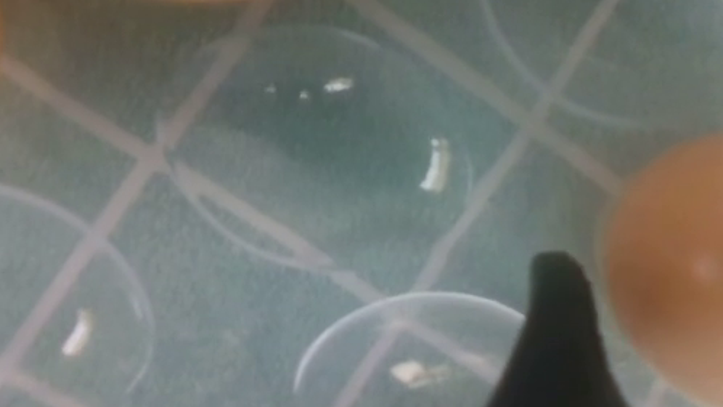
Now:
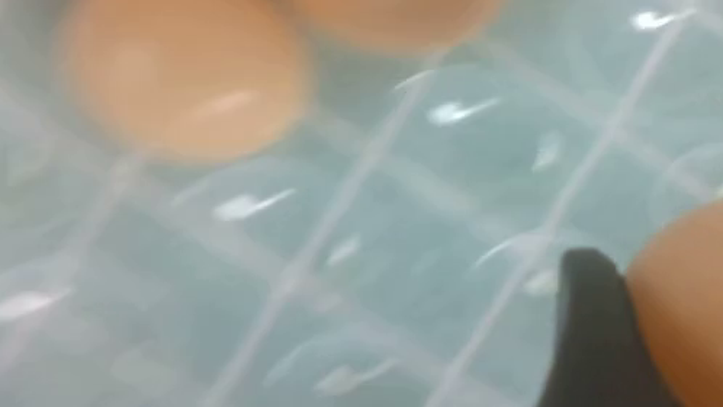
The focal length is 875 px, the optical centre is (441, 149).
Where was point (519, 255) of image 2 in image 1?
[393, 313]
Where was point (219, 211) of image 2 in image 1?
out of view
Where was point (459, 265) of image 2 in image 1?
[300, 332]
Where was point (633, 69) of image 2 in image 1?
[569, 31]
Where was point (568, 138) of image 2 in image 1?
[470, 137]
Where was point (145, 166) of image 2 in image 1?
out of view
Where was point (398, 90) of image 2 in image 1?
[199, 60]
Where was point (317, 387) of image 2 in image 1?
out of view
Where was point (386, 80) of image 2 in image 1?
[179, 44]
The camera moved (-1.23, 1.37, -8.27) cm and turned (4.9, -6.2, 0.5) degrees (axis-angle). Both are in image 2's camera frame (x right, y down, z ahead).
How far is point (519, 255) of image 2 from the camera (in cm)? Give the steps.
Same point in image 1: (393, 313)
Lens distortion: small
With the camera's turn undone = (393, 313) rotated by (-4.9, 6.2, -0.5) degrees = (490, 392)
Parallax in y = 392 - 255 = 137 px
Pixels from centre = 392 - 149 = 243 px
Depth = (focal length * move down - pixels from centre * move ahead) / parallax = (875 * 1.37 - 243 * (-8.27)) / 137 = (1198.75 - (-2009.61)) / 137 = 3208.36 / 137 = 23.4 cm
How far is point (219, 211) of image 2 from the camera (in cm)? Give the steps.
Same point in image 1: out of view, so can't triangulate
Estimated depth ≈ 22.6 cm
